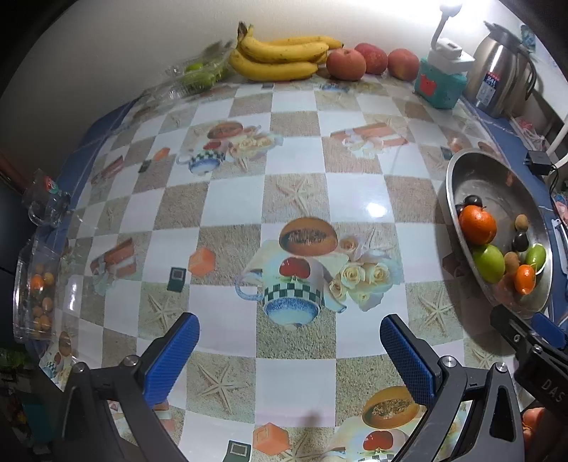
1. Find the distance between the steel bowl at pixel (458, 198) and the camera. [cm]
20.1 cm
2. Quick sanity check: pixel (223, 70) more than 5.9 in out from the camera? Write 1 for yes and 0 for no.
1
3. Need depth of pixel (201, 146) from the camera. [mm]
262 mm
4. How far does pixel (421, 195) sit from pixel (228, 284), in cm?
22.5 cm
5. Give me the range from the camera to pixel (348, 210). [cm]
20.8 cm
